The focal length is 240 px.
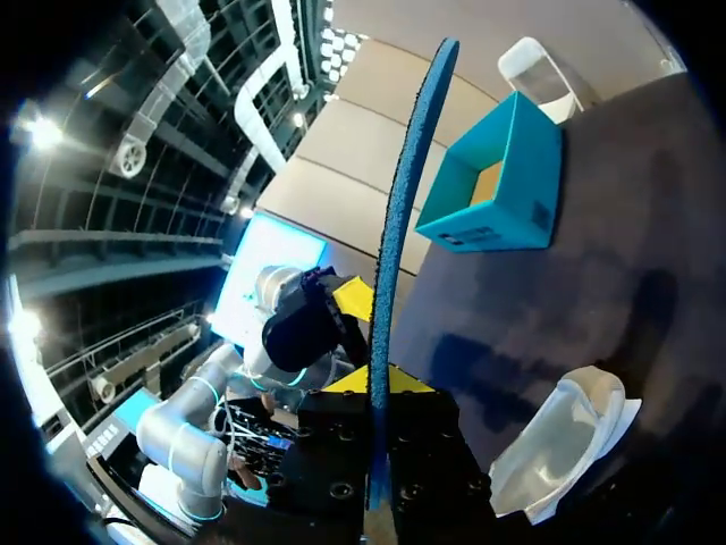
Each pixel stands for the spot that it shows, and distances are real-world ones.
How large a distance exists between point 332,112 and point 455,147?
1.998 metres

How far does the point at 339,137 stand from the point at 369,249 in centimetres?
116.6

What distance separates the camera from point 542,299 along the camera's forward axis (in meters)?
0.311

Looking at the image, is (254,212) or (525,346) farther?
(254,212)

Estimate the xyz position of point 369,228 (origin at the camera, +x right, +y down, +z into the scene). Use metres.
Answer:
(-0.086, -0.429, 2.003)

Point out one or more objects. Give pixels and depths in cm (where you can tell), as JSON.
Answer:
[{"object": "insole", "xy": [403, 204], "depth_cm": 7.2}, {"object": "shoe", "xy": [567, 436]}]

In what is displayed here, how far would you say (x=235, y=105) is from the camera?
2.658 m

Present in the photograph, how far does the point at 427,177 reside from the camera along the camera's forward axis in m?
2.218

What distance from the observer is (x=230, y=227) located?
5.076 m

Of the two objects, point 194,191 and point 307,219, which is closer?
point 307,219

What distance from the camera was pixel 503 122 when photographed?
16.26 inches

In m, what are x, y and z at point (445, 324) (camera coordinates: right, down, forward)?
(0.164, 0.112, 0.573)

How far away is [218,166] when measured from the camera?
12.215 ft

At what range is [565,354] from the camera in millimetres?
232

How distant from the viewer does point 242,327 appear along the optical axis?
1.631m

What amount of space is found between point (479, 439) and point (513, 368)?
130 millimetres

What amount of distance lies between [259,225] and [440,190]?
1.487 metres
